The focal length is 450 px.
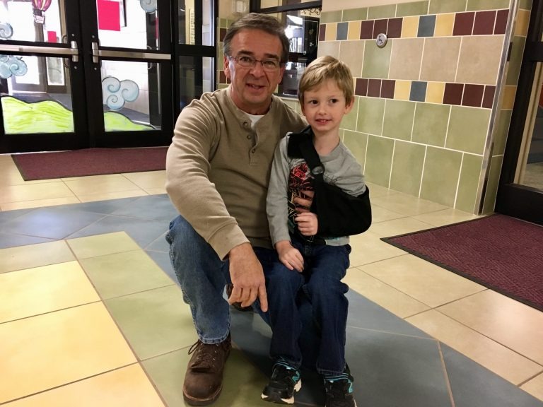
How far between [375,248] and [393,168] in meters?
1.24

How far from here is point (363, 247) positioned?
2.23 metres

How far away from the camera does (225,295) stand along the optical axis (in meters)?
1.72

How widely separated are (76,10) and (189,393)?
3981mm

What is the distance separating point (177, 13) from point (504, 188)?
350 cm

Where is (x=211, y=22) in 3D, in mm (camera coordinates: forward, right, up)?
(4879, -659, 1977)

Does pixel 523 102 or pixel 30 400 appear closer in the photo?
pixel 30 400

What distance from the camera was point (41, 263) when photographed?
1897mm

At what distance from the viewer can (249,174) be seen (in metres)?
1.33

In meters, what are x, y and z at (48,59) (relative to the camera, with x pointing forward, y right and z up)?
(4.04, -2.01, 1.30)

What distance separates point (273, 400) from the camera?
1.12 metres

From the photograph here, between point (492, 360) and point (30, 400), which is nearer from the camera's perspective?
point (30, 400)

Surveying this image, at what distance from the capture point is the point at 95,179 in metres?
3.25

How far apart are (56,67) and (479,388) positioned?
420 cm

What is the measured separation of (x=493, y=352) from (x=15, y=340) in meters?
1.48

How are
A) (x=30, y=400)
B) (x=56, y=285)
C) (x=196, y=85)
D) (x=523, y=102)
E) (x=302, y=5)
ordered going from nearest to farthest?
1. (x=30, y=400)
2. (x=56, y=285)
3. (x=523, y=102)
4. (x=302, y=5)
5. (x=196, y=85)

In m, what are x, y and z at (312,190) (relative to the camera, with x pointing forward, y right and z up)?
(1.27, 0.12, 0.04)

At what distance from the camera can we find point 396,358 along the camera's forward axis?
136 centimetres

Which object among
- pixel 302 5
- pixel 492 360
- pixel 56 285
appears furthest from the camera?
pixel 302 5

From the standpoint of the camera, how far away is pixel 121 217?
2.50 m

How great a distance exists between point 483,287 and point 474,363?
1.89 ft

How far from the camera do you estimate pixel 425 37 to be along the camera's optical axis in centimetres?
293

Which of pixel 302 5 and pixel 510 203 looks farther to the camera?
pixel 302 5
